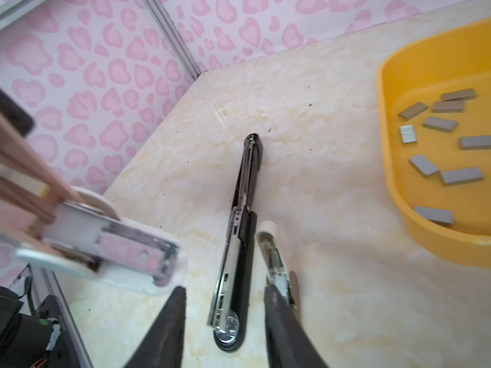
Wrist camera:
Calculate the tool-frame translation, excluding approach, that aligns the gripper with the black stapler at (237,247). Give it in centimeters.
2.1 cm to the right; 11.3 cm down.
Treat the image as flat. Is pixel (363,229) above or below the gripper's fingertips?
Above.
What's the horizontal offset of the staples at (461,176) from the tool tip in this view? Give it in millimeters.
230 mm to the right.
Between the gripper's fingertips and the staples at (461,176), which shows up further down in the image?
The gripper's fingertips.
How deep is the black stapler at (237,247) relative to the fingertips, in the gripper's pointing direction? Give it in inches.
5.5 in.
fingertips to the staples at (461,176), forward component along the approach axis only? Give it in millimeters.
121 mm.
